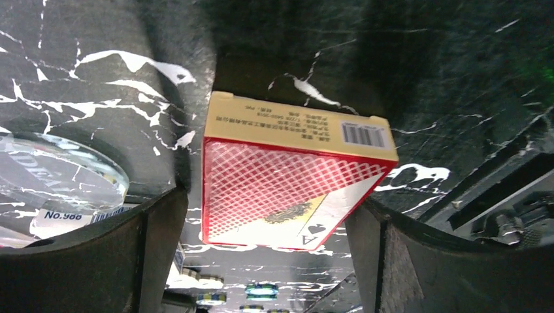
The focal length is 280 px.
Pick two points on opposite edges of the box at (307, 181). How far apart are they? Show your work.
Physical size ~ 6.3 cm
Edges: (203, 165), (370, 192)
Apparent size = sqrt((370 - 203)**2 + (192 - 165)**2) = 169 px
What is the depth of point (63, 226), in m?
0.148
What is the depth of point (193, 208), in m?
0.166
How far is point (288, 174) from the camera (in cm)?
9.9
